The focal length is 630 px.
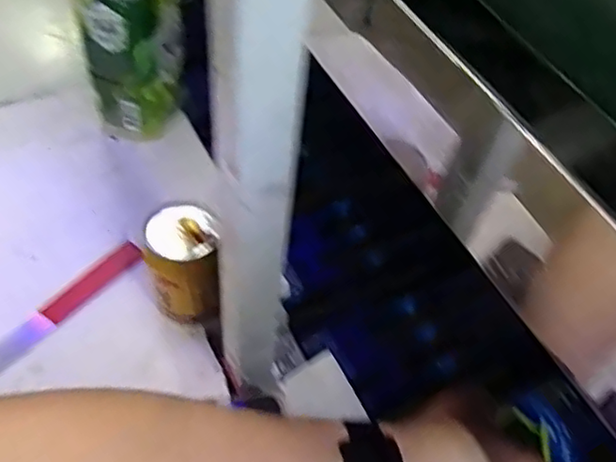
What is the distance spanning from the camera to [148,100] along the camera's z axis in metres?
0.618

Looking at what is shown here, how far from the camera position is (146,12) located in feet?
1.792

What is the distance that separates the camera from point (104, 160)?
646 millimetres

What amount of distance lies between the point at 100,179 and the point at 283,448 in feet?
1.285

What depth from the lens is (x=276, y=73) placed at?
0.860ft

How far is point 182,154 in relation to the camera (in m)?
0.650

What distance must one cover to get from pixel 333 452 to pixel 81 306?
279 mm

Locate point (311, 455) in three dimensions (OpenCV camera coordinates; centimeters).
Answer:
(0.2, 12.5, 35.0)

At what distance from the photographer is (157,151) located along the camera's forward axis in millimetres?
655

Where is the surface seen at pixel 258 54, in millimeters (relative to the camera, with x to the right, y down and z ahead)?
(-20, -71, 252)

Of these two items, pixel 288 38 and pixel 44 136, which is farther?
pixel 44 136

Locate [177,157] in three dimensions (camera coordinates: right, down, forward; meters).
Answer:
(-0.134, -0.076, 0.650)

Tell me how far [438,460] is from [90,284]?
32.6 centimetres

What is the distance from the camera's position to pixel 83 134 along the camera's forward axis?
652 mm

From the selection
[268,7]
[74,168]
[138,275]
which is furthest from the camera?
[74,168]

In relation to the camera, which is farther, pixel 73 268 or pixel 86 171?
pixel 86 171

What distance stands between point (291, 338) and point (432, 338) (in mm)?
153

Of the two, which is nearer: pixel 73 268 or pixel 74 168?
pixel 73 268

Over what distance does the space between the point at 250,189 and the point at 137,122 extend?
0.362 metres

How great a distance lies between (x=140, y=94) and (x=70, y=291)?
199mm

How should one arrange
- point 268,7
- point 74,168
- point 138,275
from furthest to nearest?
point 74,168, point 138,275, point 268,7

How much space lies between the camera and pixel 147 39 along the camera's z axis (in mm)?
567

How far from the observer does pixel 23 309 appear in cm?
53.5
